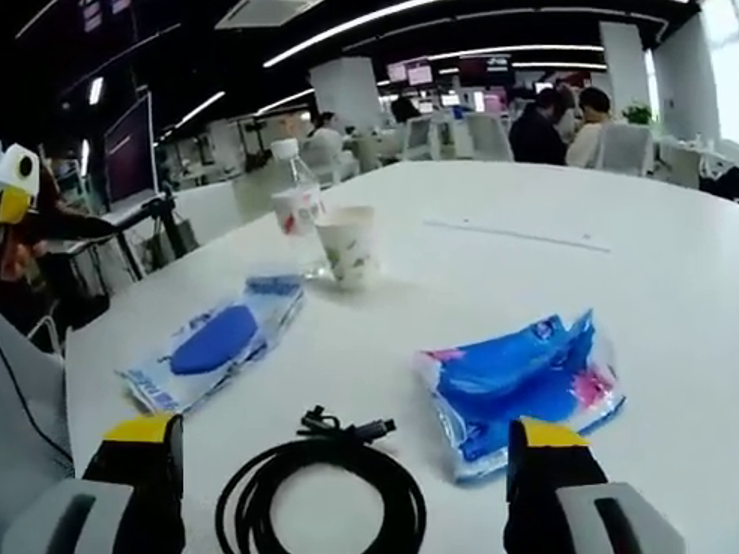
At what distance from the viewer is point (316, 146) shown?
2758 mm

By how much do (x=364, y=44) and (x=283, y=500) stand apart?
621.9cm

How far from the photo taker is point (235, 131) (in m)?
4.45

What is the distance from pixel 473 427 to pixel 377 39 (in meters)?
6.22

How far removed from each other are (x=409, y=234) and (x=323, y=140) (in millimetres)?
2575

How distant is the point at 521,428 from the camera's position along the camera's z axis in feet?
0.29

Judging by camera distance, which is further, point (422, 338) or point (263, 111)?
point (263, 111)

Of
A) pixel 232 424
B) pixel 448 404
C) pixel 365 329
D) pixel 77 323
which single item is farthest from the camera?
pixel 77 323

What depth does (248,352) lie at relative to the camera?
0.26 meters

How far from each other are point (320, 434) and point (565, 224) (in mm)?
455

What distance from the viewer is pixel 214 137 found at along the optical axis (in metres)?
4.33

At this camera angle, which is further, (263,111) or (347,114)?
(347,114)

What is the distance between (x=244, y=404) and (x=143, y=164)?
0.62 meters

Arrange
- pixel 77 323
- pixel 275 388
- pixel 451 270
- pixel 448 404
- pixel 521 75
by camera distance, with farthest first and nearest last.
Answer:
pixel 521 75 > pixel 77 323 > pixel 451 270 > pixel 275 388 > pixel 448 404

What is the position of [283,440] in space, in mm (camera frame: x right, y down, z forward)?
(-57, 112, 189)

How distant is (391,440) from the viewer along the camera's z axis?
0.592 feet

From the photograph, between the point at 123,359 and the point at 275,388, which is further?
the point at 123,359

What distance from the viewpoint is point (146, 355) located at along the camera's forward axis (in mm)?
297

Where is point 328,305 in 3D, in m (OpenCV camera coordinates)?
(-0.044, 0.031, 0.338)

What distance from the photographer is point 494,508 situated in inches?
4.96

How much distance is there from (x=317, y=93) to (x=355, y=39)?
133.1cm

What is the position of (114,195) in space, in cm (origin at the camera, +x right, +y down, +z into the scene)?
(-70.3, -23.4, 65.1)

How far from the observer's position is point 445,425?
6.07 inches
